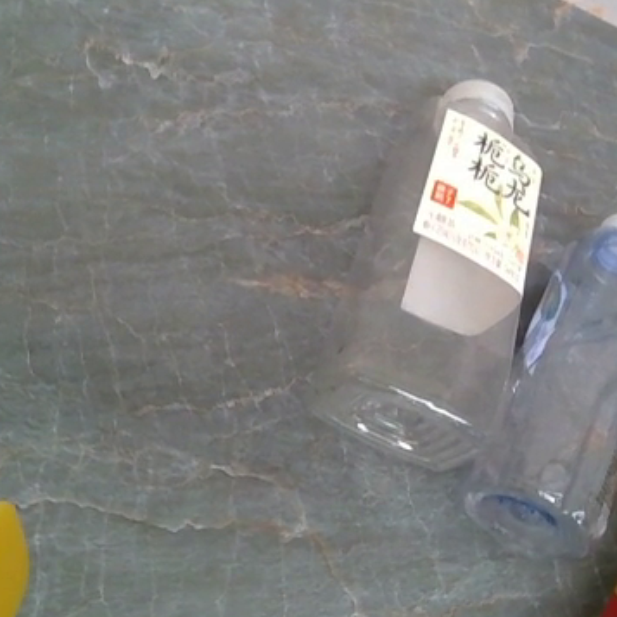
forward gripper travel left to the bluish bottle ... 0.160 m
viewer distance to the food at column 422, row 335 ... food not visible
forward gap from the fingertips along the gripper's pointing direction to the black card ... not in the image
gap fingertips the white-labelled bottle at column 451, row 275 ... 0.183 m
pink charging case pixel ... not in the image
